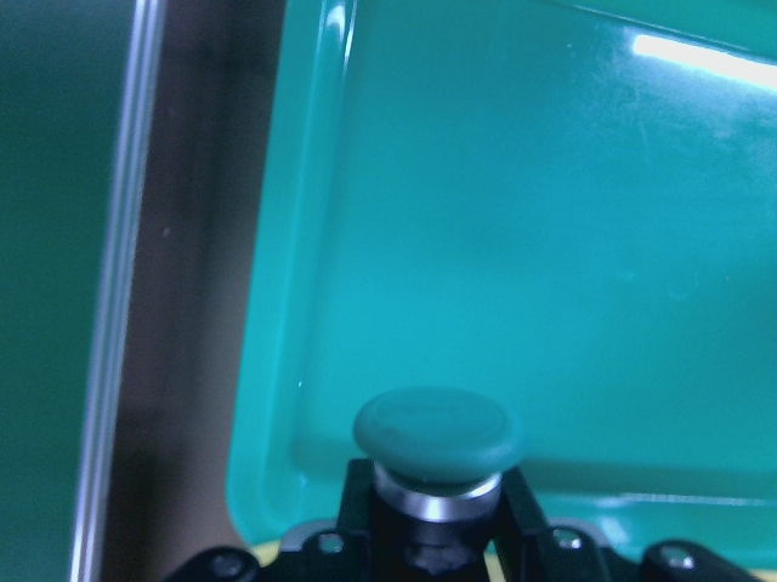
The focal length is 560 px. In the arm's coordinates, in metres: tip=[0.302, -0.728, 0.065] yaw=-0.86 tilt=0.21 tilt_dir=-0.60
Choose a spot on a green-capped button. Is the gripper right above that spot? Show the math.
Green-capped button: pixel (432, 435)
Spot straight below the gripper: (433, 497)
Gap right in the picture ≈ -0.005 m
Gap up in the picture ≈ 0.024 m
Picture right, in the arm's axes = (cos(yaw), sin(yaw)) = (cos(-0.86), sin(-0.86)) = (0.652, -0.758)
Picture up, in the arm's axes = (-sin(yaw), cos(yaw)) = (0.758, 0.652)
Move = gap right × picture right + gap up × picture up = -0.005 × (0.652, -0.758) + 0.024 × (0.758, 0.652) = (0.015, 0.019) m
New position = tip + move = (0.302, -0.728) + (0.015, 0.019) = (0.317, -0.709) m
Length of the move = √(0.015² + 0.019²) = 0.024 m
Lined up (within 0.02 m)? 0.024 ≥ 0.02, so no
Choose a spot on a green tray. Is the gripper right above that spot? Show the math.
Green tray: pixel (519, 194)
Spot straight below the gripper: (433, 497)
Gap right in the picture ≈ 0.055 m
Gap up in the picture ≈ 0.094 m
Picture right, in the arm's axes = (cos(yaw), sin(yaw)) = (cos(-0.86), sin(-0.86)) = (0.652, -0.758)
Picture up, in the arm's axes = (-sin(yaw), cos(yaw)) = (0.758, 0.652)
Move = gap right × picture right + gap up × picture up = 0.055 × (0.652, -0.758) + 0.094 × (0.758, 0.652) = (0.107, 0.020) m
New position = tip + move = (0.302, -0.728) + (0.107, 0.020) = (0.409, -0.708) m
Length of the move = √(0.107² + 0.020²) = 0.109 m
Lined up (within 0.02 m)? 0.109 ≥ 0.02, so no
